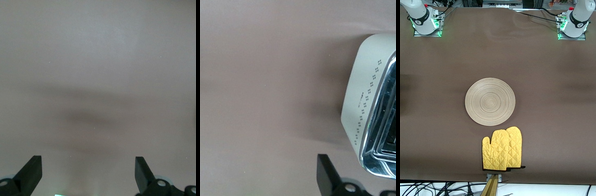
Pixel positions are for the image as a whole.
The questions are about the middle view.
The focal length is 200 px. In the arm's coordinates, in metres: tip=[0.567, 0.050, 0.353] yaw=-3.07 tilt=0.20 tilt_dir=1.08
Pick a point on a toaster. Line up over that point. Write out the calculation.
Toaster: pixel (370, 99)
Going straight down, the gripper lands at: (282, 69)
Error right in the picture ≈ 0.160 m
Error up in the picture ≈ -0.019 m
Picture right, in the arm's axes = (cos(yaw), sin(yaw)) = (cos(-3.07), sin(-3.07)) = (-0.997, -0.072)
Picture up, in the arm's axes = (-sin(yaw), cos(yaw)) = (0.072, -0.997)
Move = error right × picture right + error up × picture up = 0.160 × (-0.997, -0.072) + (-0.019) × (0.072, -0.997) = (-0.161, 0.007) m
Goal = tip + move = (0.567, 0.050) + (-0.161, 0.007) = (0.406, 0.057) m
Length of the move = √((-0.161)² + 0.007²) = 0.161 m
Already lined up (within 0.02 m)? 0.161 ≥ 0.02, so no
